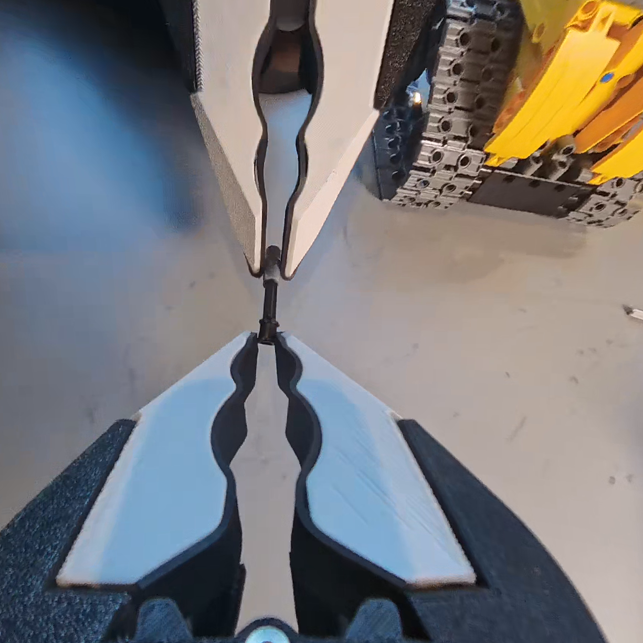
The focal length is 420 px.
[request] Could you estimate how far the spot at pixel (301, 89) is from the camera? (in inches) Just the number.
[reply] 11.2
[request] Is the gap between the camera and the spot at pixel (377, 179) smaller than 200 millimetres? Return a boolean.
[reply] False
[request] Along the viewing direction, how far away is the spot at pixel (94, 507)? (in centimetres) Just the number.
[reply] 6.6
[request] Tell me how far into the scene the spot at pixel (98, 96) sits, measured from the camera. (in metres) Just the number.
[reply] 0.233
